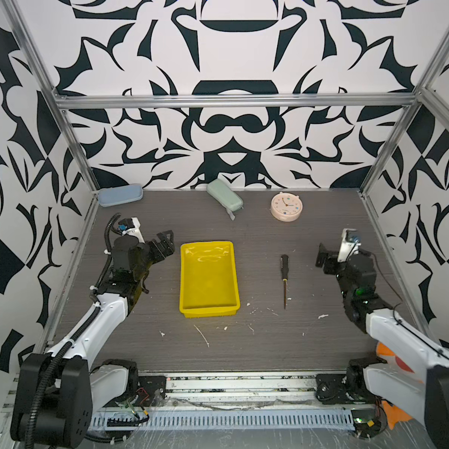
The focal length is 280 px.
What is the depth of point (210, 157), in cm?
115.3
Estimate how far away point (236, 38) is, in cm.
82.7
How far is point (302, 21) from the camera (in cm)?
79.4
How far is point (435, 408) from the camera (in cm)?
43.0
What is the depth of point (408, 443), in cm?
68.4
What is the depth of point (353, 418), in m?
0.722
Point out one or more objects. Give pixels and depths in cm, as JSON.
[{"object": "pink round alarm clock", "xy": [286, 207], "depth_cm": 114.2}]
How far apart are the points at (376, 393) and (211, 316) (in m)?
0.466
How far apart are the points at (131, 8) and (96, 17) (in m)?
0.109
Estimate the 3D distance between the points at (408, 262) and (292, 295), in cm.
45.2
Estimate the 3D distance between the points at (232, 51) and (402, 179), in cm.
75.0
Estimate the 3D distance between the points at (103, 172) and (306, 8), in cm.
92.0
